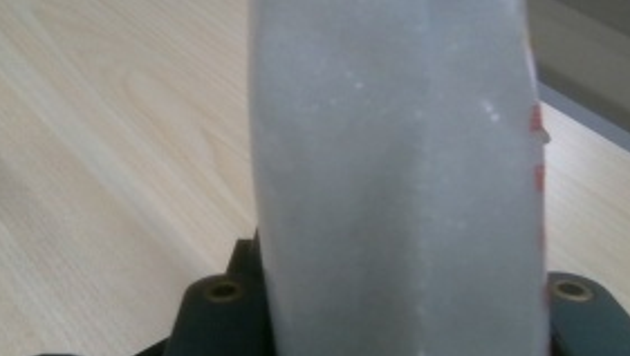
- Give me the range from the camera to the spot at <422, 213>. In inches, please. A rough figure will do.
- That's 2 inches.
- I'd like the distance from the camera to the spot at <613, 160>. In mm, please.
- Roughly 414 millimetres from the viewpoint.
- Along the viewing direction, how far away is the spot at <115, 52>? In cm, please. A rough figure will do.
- 31 centimetres, roughly.
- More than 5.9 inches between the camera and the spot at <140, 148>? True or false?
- True
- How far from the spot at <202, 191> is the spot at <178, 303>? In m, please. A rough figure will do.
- Roughly 0.07 metres.
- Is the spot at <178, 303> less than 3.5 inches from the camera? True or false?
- False
